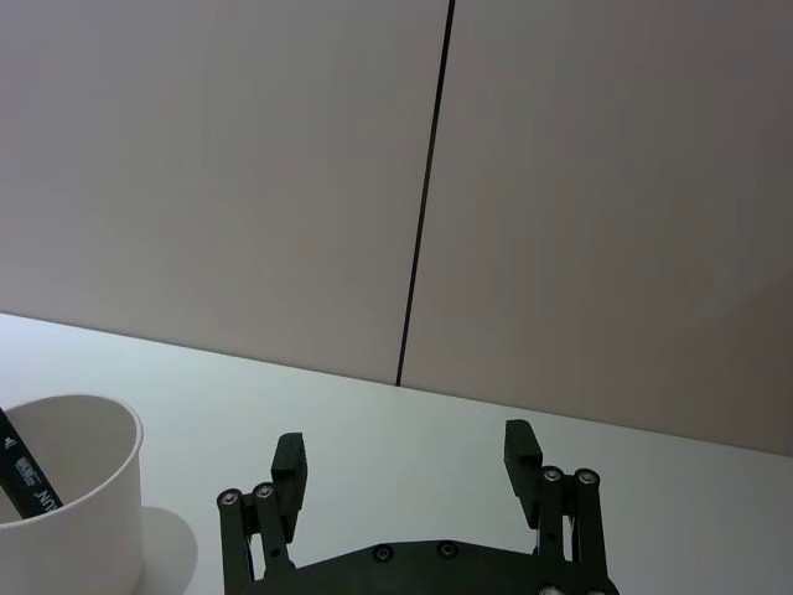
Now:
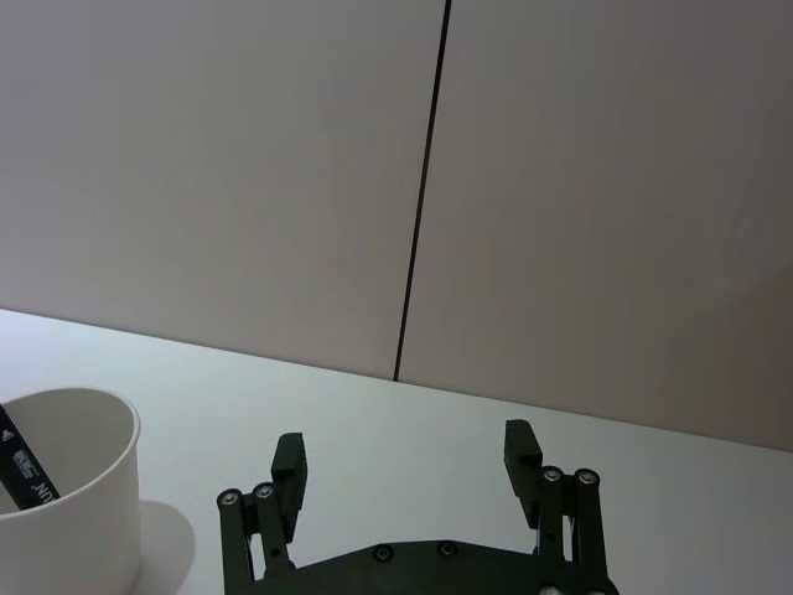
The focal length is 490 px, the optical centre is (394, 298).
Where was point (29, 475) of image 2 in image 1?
[31, 482]
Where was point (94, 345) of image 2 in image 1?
[95, 349]
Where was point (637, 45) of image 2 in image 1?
[640, 49]
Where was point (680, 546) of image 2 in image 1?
[684, 550]
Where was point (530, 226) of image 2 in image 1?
[533, 230]
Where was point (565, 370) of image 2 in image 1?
[567, 373]
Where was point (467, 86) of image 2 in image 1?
[470, 90]
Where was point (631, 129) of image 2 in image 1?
[633, 133]
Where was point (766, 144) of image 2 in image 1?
[768, 148]
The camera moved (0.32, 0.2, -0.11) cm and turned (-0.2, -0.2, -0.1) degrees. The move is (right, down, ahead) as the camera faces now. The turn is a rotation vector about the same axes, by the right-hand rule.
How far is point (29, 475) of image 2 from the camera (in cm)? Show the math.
In image 1: (31, 482)
Lens distortion: small
Without the rotation = (31, 482) rotated by (0.2, 0.2, 0.1) degrees = (34, 479)
Disparity in x = 34 - 29 = 5 px, too small to triangulate
Depth ~ 24.5 cm
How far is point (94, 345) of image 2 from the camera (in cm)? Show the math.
In image 1: (95, 349)
Lens distortion: small
Without the rotation = (95, 349) rotated by (0.2, 0.2, 0.1) degrees = (97, 347)
Disparity in x = 97 - 94 = 3 px, too small to triangulate
Depth ~ 48.5 cm
